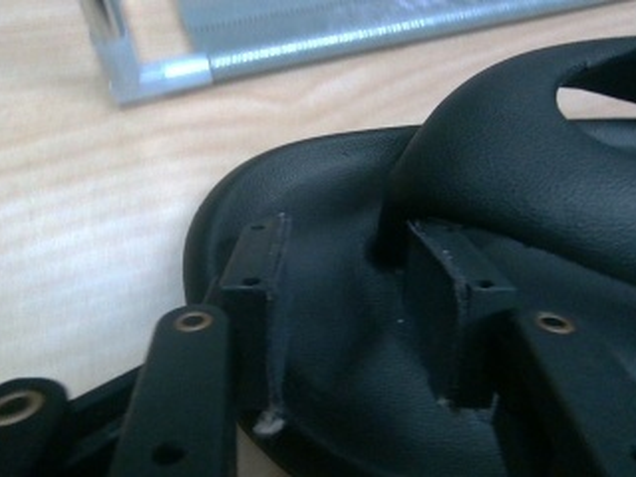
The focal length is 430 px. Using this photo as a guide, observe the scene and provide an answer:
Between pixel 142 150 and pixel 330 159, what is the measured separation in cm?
6.7

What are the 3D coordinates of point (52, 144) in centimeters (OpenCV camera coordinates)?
(-9.3, -3.3, 14.7)

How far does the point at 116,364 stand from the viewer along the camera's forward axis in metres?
0.12

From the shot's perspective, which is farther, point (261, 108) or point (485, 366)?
point (261, 108)

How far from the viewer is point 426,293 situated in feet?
0.30

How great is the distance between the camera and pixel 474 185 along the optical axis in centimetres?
9.1

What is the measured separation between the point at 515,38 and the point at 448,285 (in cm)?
16.6

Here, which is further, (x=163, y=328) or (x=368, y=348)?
(x=368, y=348)

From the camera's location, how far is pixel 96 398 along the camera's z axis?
6.4cm

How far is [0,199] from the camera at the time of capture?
0.14 m

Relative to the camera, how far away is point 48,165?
0.14 m

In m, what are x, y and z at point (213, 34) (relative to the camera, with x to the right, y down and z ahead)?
(-0.043, -0.083, 0.175)

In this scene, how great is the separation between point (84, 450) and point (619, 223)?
3.90 inches

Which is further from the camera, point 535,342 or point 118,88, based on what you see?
point 118,88

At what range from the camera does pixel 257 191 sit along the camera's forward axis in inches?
5.13

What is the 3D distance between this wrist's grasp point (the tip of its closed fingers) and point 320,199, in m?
0.03

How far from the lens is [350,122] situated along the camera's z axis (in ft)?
0.54

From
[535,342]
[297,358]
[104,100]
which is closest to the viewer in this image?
[535,342]

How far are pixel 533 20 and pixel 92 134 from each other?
0.653 ft

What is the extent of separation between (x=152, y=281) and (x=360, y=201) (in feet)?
0.23

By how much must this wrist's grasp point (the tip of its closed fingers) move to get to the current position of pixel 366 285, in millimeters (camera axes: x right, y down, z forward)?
(7, 5, 7)

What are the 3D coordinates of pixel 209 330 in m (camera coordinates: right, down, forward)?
(-0.017, 0.015, 0.068)

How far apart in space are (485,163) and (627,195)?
2.6 centimetres

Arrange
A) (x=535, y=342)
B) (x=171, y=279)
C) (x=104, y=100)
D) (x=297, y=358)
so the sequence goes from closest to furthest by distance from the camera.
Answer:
1. (x=535, y=342)
2. (x=297, y=358)
3. (x=171, y=279)
4. (x=104, y=100)

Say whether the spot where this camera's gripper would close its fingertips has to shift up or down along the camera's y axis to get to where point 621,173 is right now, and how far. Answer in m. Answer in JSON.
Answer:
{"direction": "up", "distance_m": 0.020}

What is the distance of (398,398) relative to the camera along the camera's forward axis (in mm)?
100

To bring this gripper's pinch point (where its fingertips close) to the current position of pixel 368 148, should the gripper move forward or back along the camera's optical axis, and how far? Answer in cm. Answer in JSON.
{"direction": "forward", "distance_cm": 3.2}
